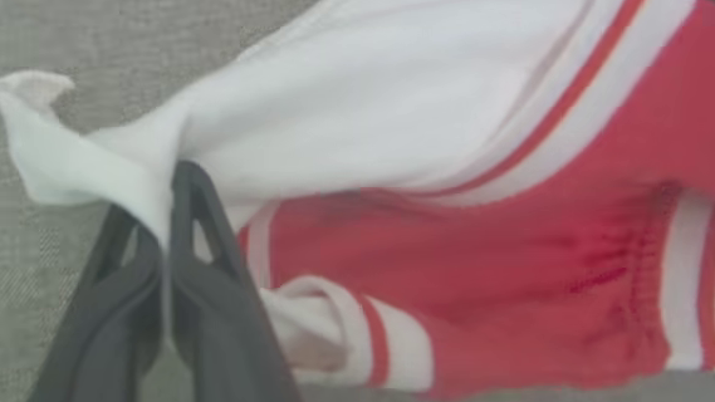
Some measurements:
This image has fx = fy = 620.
**Question:** Identify whichever of point x=45, y=15 and point x=390, y=0 lies farther from the camera.
A: point x=45, y=15
B: point x=390, y=0
**Answer:** A

**Question:** What's the 3D distance point x=390, y=0 to point x=386, y=108?
A: 0.006m
B: 0.025m
C: 0.054m
D: 0.012m
**Answer:** B

**Question:** how far away is point x=386, y=108 from the camera in this shot
A: 0.125m
B: 0.181m
C: 0.060m
D: 0.086m
**Answer:** A

**Question:** Please determine whether point x=582, y=263 is closer to the camera than point x=314, y=140.
A: Yes
B: No
**Answer:** B

**Question:** What's the z-distance of the white sleeve near x=401, y=69 from the camera?
A: 0.269m
B: 0.125m
**Answer:** B

